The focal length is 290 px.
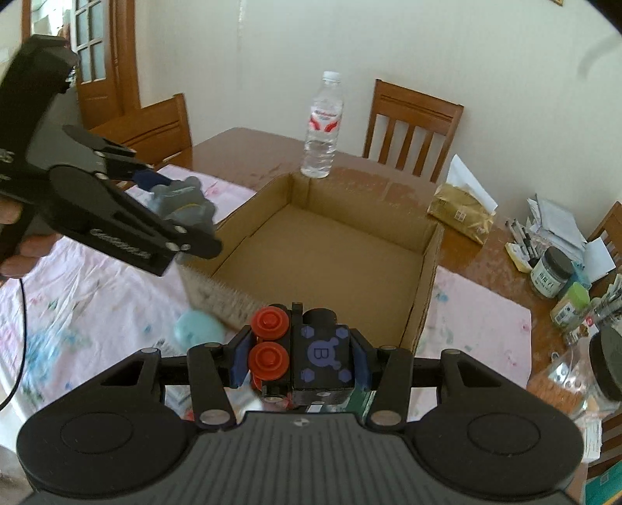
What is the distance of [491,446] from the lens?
4.0 cm

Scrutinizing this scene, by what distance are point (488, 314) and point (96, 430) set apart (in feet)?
1.50

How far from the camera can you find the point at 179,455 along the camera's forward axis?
4.2 centimetres

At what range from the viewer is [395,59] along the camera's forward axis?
94.8cm

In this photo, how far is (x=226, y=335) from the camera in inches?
12.37

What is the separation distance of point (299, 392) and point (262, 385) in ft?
0.06

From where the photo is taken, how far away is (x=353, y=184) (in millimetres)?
579

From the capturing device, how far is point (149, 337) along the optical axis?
29.9 cm

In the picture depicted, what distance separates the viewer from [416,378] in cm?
8.9

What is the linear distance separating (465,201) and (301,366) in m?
0.51

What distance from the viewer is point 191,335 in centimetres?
28.9

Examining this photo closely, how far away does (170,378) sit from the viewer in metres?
0.09

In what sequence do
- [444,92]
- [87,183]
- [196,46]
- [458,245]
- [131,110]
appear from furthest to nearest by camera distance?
[131,110], [196,46], [444,92], [458,245], [87,183]

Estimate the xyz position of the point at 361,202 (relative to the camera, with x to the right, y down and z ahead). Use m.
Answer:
(0.090, -0.097, 0.422)

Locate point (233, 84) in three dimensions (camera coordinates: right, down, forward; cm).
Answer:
(-37.1, -99.9, 133.2)

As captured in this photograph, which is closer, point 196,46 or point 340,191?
point 340,191

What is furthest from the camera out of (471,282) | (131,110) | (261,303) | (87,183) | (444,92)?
(131,110)

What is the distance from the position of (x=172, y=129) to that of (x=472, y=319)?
29.97 inches

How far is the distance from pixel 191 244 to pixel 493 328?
40.2 cm

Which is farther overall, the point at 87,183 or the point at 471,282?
the point at 471,282

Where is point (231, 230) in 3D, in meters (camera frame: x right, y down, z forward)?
(-0.089, -0.046, 0.359)

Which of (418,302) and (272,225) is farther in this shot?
(272,225)

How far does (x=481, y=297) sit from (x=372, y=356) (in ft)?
1.24
